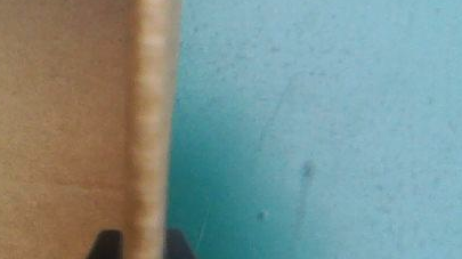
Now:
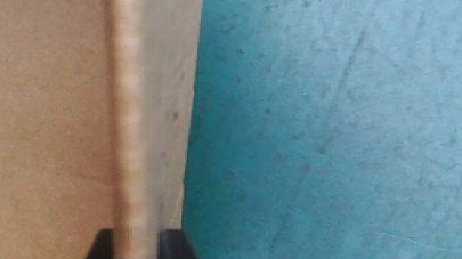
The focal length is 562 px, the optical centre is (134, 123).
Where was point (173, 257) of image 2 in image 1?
on the gripper
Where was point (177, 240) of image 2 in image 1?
on the gripper
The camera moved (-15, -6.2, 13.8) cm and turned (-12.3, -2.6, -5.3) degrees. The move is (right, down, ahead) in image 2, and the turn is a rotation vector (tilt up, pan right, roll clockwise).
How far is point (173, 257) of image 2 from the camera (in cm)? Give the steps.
Match in image 1: it moves with the camera, so can't triangulate
Estimated depth ≈ 10.4 cm
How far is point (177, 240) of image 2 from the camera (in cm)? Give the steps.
Match in image 1: it moves with the camera, so can't triangulate
Estimated depth ≈ 11.3 cm
